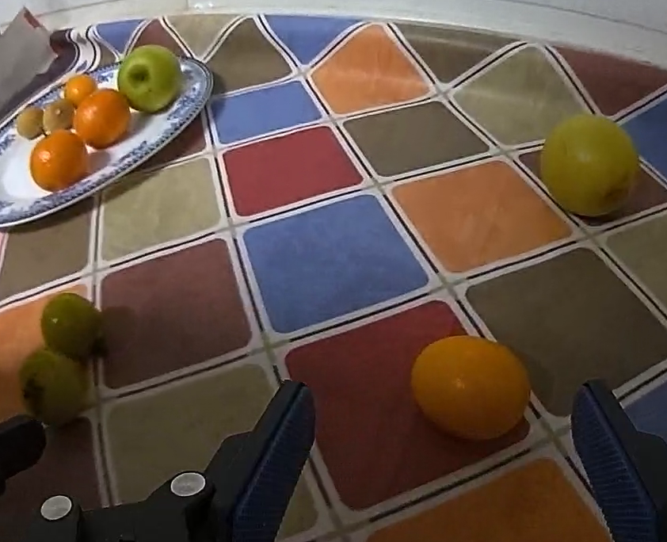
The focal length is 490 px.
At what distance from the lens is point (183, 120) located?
0.969ft

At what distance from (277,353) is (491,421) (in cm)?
8.6

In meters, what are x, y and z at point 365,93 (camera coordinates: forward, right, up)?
(0.318, 0.019, 0.121)

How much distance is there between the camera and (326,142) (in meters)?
0.28

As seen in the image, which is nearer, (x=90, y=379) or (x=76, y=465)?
(x=76, y=465)

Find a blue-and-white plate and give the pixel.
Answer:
(5,178)

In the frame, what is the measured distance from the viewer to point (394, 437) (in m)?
0.16

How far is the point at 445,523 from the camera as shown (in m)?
0.13

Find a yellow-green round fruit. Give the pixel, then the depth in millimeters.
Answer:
(588, 163), 192 millimeters

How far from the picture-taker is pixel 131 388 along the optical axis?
183mm

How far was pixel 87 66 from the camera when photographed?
44.7 cm

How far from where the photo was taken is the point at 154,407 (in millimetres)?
176

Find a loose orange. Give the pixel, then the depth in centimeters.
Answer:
(470, 387), 13.9 centimeters

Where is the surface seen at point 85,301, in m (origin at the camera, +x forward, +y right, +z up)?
(0.191, -0.108, -0.013)

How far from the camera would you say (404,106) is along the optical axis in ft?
1.00

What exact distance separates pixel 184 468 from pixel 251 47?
31.4 centimetres

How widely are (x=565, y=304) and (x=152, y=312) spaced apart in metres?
0.18

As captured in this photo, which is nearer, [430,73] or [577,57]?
[577,57]

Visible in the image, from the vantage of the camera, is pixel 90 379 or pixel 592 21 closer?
pixel 90 379

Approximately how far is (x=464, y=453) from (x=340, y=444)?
0.04 metres
